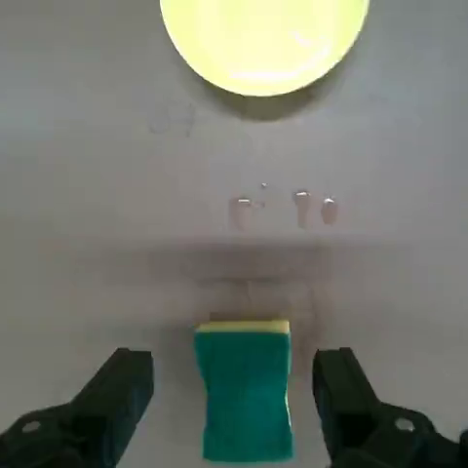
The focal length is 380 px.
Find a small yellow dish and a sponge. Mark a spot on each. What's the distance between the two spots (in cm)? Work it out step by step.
Small yellow dish: pixel (263, 39), depth ≈ 25.2 cm
Sponge: pixel (244, 393), depth ≈ 27.1 cm
Gap across the image ≈ 24.6 cm
Depth gap = 27.1 - 25.2 = 1.9 cm
Distance = sqrt(gap across the image^2 + depth gap^2) = sqrt(24.6^2 + 1.9^2) = 24.7 cm
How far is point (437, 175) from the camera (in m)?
0.27
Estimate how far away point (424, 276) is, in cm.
27.7
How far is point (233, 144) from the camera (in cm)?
27.0
